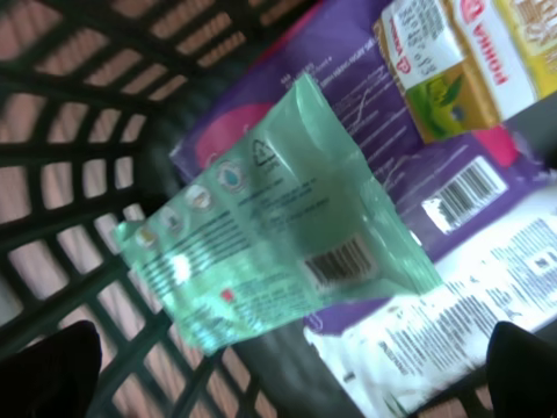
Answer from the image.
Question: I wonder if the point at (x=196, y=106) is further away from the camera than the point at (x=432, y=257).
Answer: yes

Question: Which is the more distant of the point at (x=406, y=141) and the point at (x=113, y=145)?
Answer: the point at (x=113, y=145)

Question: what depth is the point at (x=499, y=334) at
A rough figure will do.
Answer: 0.08 m

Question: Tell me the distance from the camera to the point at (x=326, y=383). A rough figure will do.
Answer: 0.24 m

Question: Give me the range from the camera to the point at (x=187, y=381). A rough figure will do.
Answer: 0.19 m

